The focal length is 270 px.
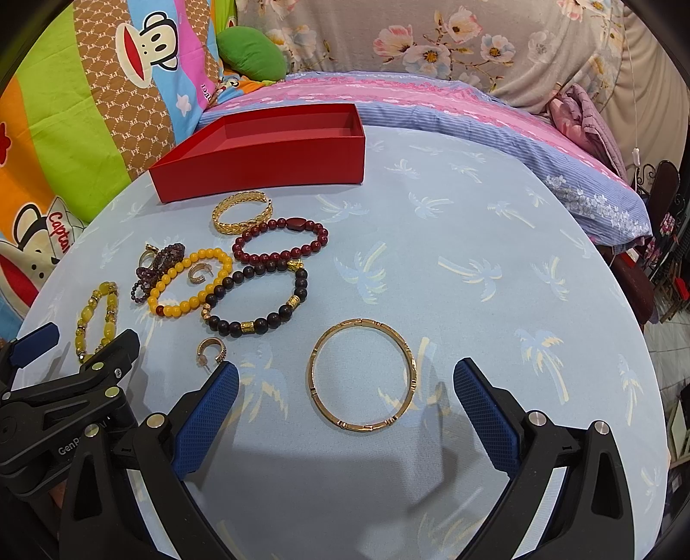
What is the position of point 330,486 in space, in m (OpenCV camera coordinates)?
(-0.007, 0.086, 0.094)

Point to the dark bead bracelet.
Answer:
(258, 301)

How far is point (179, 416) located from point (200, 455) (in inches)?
0.61

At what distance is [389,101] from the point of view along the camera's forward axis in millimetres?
486

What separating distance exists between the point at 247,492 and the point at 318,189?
0.821 ft

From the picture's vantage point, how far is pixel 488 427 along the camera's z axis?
0.075 m

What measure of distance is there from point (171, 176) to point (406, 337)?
0.282 m

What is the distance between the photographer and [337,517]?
84 mm

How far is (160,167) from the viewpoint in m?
0.215

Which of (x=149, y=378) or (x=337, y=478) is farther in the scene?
(x=149, y=378)

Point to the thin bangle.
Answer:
(361, 374)

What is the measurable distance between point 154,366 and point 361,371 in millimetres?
125

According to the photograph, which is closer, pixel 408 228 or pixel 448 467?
pixel 448 467

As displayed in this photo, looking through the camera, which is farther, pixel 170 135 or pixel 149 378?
pixel 170 135

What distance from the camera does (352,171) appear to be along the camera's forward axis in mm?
244

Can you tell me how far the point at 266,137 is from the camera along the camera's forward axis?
387 mm

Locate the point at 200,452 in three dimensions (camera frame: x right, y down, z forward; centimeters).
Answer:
(-5.0, 5.6, 6.9)

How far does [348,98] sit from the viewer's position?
49.1 cm

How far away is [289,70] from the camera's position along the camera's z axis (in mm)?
908
